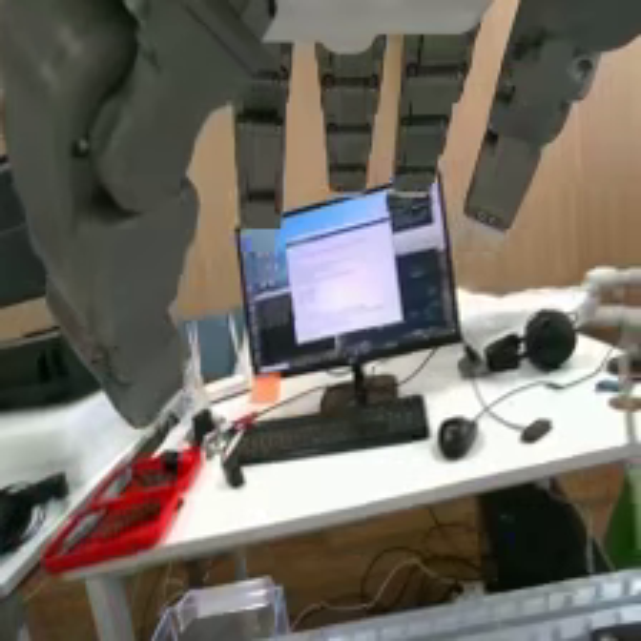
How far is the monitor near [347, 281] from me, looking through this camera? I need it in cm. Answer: 99.9 centimeters
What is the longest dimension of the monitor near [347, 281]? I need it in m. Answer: 0.532 meters
